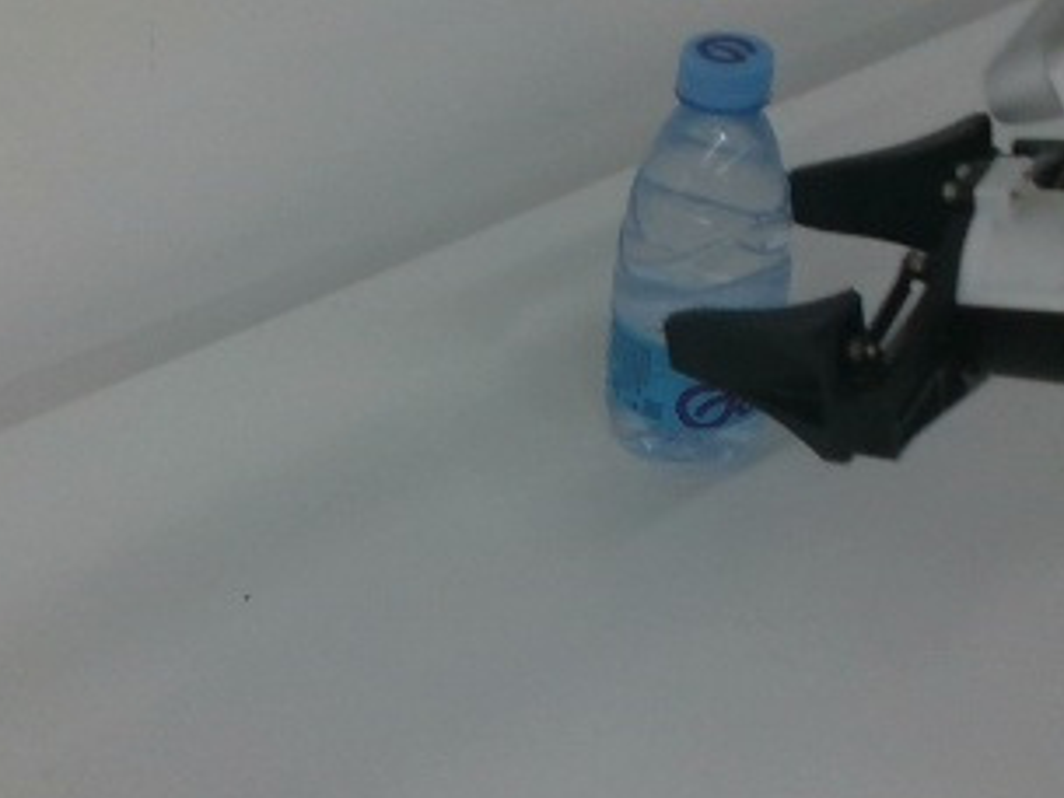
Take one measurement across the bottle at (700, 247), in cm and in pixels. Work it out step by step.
True size ≈ 6.2 cm
Opposite edges: (619, 235), (789, 260)
Size in the image = sqrt((789 - 619)^2 + (260 - 235)^2) = 172 px
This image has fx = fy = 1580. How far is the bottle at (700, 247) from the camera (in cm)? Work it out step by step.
Depth = focal length * true size / size in the image = 1580 * 6.2 / 172 = 57.0 cm
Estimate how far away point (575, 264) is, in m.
0.721
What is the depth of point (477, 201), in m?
0.797
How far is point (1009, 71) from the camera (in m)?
0.446
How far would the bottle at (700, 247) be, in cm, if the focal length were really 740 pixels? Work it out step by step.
Depth = focal length * true size / size in the image = 740 * 6.2 / 172 = 26.7 cm
